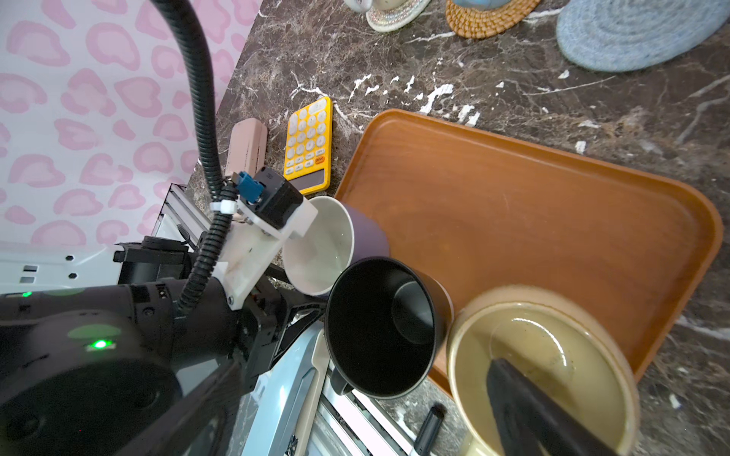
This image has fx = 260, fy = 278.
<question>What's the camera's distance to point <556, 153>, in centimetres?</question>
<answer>21.6 cm</answer>
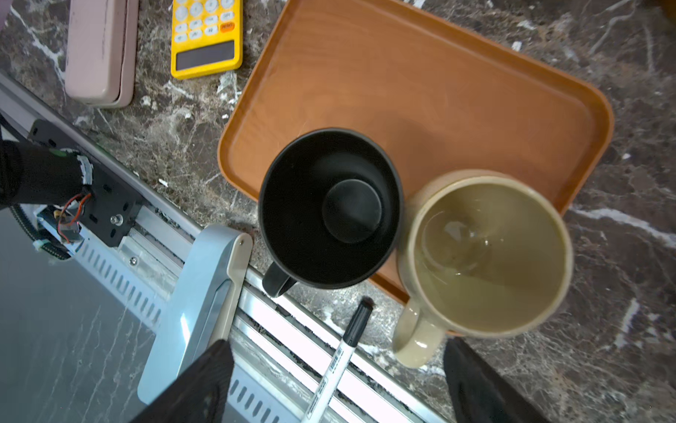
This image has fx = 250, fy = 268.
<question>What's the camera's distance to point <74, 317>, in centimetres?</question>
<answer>31.7 cm</answer>
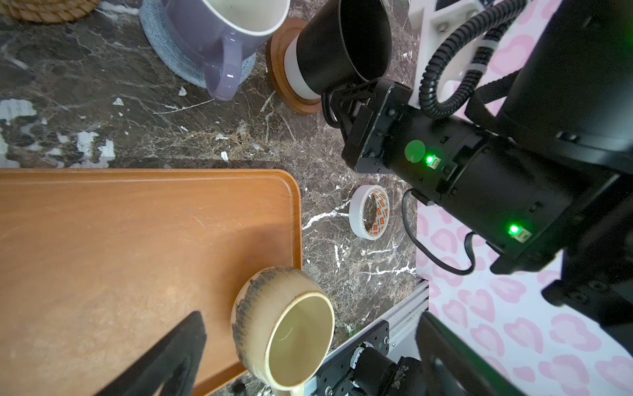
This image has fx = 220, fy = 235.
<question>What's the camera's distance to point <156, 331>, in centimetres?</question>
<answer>21.0 cm</answer>
